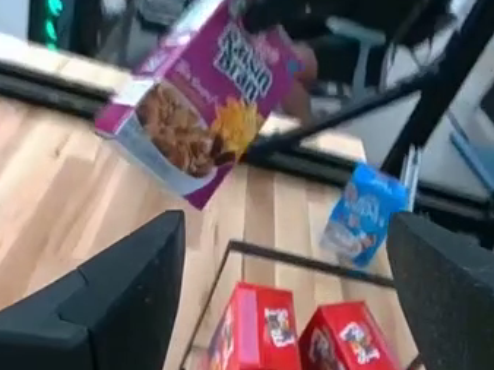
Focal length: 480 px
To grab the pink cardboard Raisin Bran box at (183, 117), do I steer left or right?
Left.
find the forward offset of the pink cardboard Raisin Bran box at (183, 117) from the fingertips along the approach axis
About 16.5 cm.
